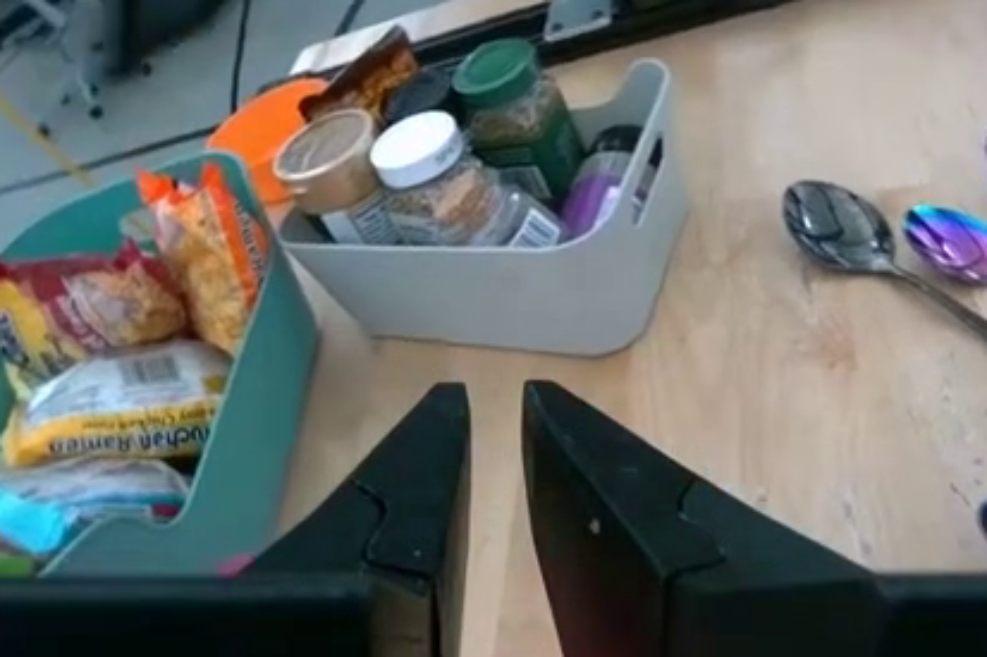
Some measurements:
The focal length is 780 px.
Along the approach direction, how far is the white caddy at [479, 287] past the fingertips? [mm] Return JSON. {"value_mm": 240}
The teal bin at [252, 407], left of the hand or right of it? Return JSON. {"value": "left"}
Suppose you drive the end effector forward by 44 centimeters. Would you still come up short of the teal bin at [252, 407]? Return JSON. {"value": false}
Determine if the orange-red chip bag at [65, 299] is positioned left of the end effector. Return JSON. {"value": true}
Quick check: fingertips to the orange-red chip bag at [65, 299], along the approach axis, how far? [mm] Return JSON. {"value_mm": 267}
